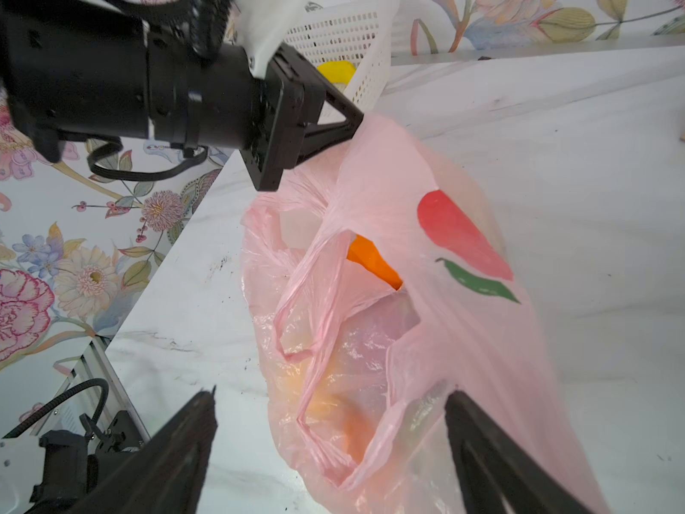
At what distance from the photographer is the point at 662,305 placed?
0.847 ft

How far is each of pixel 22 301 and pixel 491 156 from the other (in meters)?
0.81

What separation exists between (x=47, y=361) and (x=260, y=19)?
2.456 feet

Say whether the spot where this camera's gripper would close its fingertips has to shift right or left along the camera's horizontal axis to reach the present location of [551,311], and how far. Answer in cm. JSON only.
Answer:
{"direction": "right", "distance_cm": 20.3}

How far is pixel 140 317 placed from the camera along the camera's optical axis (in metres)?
0.55

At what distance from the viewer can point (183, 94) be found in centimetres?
14.0

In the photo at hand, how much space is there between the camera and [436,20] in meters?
0.47

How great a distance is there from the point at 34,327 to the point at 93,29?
25.90 inches

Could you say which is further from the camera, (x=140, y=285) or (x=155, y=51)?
(x=140, y=285)

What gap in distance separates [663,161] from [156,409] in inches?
27.46

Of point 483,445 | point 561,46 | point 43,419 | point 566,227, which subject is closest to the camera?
point 483,445

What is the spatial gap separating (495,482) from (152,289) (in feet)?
2.15

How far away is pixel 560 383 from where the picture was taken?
265mm

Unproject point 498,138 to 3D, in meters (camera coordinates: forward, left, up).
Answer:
(0.378, -0.202, 0.144)

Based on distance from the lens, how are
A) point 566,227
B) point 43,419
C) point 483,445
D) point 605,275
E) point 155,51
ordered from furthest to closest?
point 43,419 → point 566,227 → point 605,275 → point 155,51 → point 483,445

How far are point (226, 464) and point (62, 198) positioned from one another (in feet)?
1.70

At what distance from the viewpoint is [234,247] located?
1.681ft

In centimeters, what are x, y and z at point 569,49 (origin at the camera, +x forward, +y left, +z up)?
(40.4, -31.3, 26.8)

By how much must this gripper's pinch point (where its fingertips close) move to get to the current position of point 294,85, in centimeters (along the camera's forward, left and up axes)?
(4.7, 2.1, 13.0)

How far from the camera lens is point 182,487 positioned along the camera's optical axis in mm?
76

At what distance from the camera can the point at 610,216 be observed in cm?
29.7

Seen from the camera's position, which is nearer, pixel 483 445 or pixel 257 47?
pixel 483 445

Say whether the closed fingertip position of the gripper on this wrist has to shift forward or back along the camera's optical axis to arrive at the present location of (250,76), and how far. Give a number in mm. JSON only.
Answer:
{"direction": "forward", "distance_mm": 60}

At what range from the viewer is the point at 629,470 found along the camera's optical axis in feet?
0.76

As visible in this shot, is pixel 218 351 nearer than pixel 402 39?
Yes

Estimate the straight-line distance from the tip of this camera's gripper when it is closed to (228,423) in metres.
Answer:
0.36

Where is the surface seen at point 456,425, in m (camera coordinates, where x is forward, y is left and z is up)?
(0.090, -0.034, -0.047)
